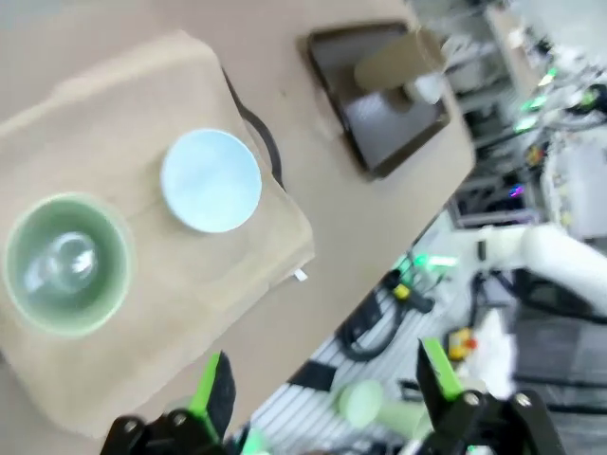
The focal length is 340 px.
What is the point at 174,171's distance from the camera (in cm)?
33.1

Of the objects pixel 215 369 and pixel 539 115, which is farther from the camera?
pixel 539 115

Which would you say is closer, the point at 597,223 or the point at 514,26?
the point at 597,223

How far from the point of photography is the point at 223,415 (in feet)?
0.374

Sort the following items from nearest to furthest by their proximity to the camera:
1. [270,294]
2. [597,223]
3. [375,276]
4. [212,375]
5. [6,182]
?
[212,375]
[6,182]
[270,294]
[375,276]
[597,223]

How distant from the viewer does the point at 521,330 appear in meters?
2.995

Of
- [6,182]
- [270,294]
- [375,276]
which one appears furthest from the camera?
[375,276]

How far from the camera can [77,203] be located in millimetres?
184

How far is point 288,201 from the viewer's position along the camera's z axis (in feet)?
1.483

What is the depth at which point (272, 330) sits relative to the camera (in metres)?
0.455

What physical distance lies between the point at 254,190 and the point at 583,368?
3595mm

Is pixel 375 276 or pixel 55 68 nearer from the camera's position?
pixel 55 68

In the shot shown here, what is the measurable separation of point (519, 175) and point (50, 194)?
7.759 ft

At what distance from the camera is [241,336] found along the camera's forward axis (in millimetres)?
427

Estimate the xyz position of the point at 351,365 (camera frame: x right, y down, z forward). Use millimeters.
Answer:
(110, 302, 739)

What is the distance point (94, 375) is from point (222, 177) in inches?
10.14

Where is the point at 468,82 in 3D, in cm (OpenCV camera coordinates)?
(160.2, -144.9, 286.2)

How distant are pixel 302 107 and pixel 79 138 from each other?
331 millimetres

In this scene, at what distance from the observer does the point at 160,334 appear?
0.345 metres

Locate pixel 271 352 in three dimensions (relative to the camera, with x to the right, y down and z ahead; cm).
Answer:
(-4.2, 16.4, 45.1)

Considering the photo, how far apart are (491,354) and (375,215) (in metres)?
0.828

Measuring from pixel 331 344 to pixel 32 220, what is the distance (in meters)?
0.635

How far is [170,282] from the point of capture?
0.366 metres
